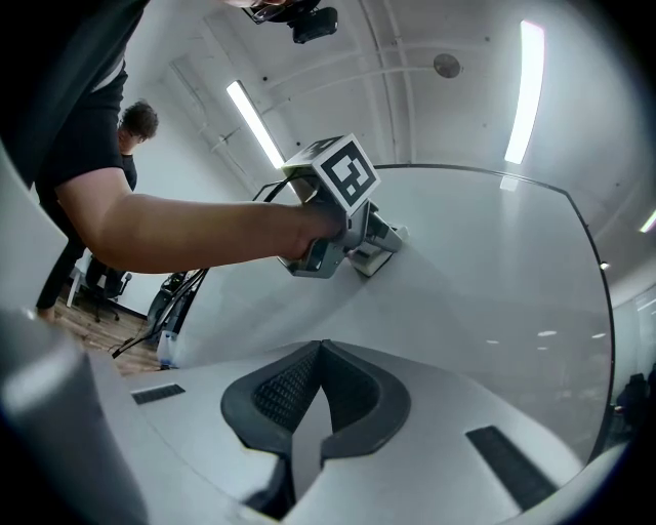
Estimate the distance between the camera and the eraser @ 373,256. Report lengths in inches. Approx. 10.2 inches.
Which object has the greater depth, the spot at 245,185 or the spot at 254,242? The spot at 245,185.
Is distance camera to the spot at 230,180 smaller than 140 inches? True or false? True.
